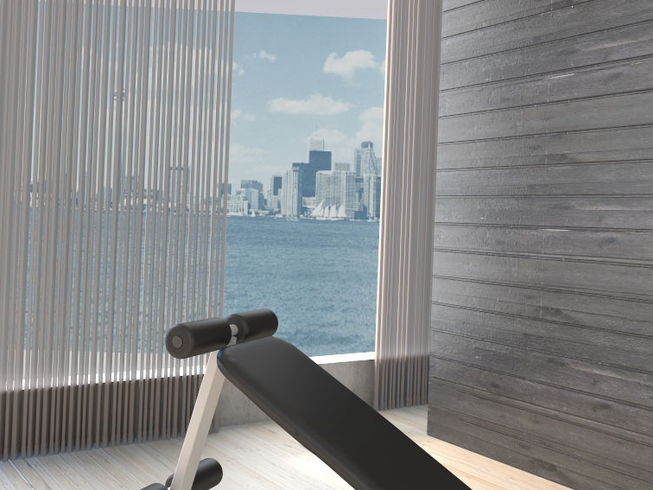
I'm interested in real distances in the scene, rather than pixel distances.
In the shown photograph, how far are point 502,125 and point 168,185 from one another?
4.89ft

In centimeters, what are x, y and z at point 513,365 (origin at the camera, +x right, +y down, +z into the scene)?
(79, 50, 329)

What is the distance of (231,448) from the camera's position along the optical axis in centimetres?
336

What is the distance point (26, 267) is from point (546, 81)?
2255mm

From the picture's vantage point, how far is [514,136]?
3294 millimetres

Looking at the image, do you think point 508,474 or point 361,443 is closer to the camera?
point 361,443

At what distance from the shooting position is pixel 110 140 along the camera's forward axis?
10.5ft

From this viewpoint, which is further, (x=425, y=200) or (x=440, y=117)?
(x=425, y=200)

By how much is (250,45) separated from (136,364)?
30.5 meters

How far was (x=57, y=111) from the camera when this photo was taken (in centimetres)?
308

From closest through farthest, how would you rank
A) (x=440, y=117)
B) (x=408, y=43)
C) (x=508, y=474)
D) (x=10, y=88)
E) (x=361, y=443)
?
(x=361, y=443), (x=10, y=88), (x=508, y=474), (x=440, y=117), (x=408, y=43)

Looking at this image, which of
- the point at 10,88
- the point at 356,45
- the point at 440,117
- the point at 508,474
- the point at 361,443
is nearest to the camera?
the point at 361,443

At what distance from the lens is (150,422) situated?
3.39 metres

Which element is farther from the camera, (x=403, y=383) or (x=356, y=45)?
(x=356, y=45)

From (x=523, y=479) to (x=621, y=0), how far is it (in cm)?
190

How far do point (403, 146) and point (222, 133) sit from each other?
1099 millimetres

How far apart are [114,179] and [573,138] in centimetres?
190

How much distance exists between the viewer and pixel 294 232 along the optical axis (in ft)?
108

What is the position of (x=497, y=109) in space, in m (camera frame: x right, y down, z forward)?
(0.75, -0.60, 3.37)

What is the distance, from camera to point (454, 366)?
11.7 ft

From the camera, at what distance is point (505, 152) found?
3326 mm

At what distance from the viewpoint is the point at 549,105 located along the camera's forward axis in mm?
3136

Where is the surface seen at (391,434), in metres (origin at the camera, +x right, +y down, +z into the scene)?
(0.16, 0.46, 1.91)
